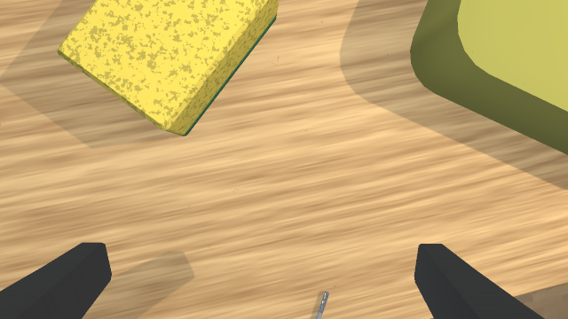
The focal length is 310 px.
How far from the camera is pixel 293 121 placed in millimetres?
181

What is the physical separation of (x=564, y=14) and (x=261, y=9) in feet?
0.64

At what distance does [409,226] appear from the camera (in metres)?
0.19

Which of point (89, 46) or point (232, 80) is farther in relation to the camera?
point (232, 80)

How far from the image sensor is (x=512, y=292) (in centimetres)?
19.5

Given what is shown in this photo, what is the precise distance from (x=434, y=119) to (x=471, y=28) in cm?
5.9

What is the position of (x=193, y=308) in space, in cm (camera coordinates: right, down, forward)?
(-5.1, 8.5, 17.6)

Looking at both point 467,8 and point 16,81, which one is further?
point 467,8

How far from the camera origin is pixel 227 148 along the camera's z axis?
7.00 inches

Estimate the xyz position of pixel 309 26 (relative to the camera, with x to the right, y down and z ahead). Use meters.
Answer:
(0.015, -0.079, 0.182)

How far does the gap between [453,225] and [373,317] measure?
7.5 cm

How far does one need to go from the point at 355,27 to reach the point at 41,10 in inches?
6.92

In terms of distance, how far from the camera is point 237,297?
179 millimetres

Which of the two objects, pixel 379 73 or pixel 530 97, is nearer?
pixel 530 97

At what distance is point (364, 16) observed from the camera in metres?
0.18

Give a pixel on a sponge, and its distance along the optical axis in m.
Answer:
[167,52], 0.135 m

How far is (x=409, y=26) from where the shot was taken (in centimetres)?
18.8

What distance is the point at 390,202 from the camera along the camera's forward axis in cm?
18.7

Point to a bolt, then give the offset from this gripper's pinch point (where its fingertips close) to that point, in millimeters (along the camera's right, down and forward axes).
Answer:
[322, 305], offset (30, 51, 76)
